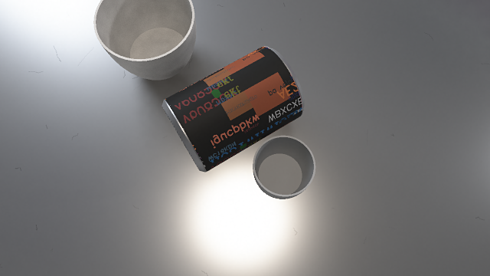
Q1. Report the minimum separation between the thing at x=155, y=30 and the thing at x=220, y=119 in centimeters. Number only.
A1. 2.7

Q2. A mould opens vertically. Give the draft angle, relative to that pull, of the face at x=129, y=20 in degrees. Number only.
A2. 16

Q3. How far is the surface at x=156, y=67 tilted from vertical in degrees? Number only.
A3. 5

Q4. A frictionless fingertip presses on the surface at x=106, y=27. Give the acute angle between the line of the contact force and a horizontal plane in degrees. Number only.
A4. 6

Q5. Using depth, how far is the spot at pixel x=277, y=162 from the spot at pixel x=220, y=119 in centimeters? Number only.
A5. 8.5

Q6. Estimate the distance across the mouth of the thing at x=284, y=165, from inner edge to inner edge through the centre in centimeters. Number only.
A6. 5.1

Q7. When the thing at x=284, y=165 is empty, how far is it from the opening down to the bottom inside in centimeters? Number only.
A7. 3.8

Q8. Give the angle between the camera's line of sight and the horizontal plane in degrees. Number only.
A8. 72

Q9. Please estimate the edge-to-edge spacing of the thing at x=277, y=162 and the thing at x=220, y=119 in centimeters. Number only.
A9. 0.5

